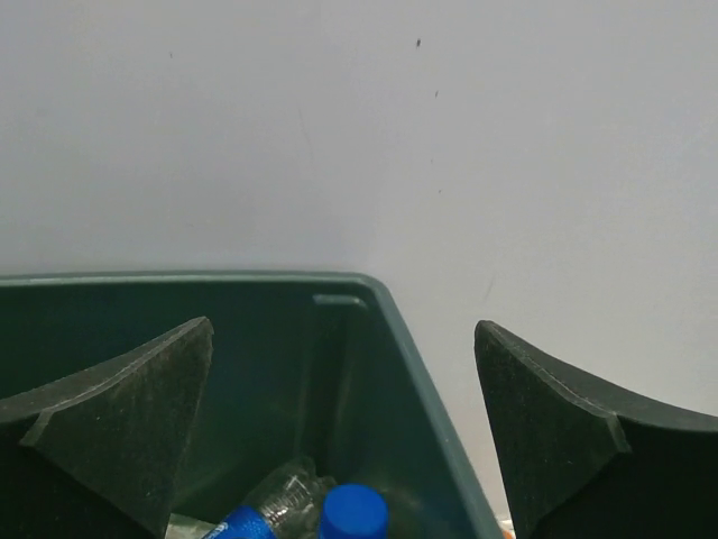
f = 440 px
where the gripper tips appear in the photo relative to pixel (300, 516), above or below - above
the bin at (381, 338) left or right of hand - right
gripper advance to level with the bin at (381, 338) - 6.3 cm
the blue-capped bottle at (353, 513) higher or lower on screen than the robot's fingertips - lower
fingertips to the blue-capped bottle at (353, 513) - 10.9 cm
